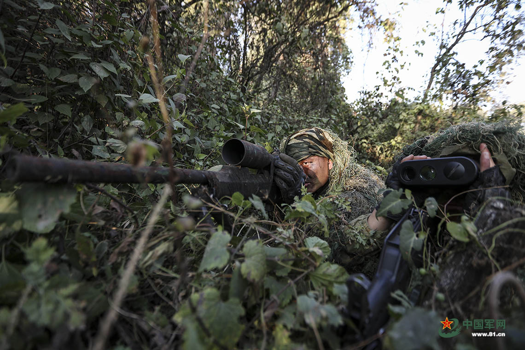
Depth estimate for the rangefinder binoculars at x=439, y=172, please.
66.0 cm
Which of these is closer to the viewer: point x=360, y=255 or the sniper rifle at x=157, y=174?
the sniper rifle at x=157, y=174
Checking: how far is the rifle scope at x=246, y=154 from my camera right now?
74.2 cm
